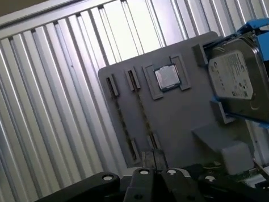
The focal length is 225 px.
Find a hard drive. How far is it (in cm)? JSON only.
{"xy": [241, 81], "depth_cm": 26.5}
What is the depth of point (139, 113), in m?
0.362
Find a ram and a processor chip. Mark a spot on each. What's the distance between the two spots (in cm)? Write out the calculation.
Ram: at (121, 117), depth ≈ 36.2 cm
Processor chip: at (167, 77), depth ≈ 35.1 cm
Difference across the image ≈ 9.7 cm
Depth difference = 36.2 - 35.1 = 1.1 cm
Distance = √(difference across the image² + depth difference²) = √(9.7² + 1.1²) = 9.8 cm
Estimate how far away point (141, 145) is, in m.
0.364
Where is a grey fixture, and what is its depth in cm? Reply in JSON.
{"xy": [181, 118], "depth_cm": 36.4}
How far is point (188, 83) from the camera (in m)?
0.354
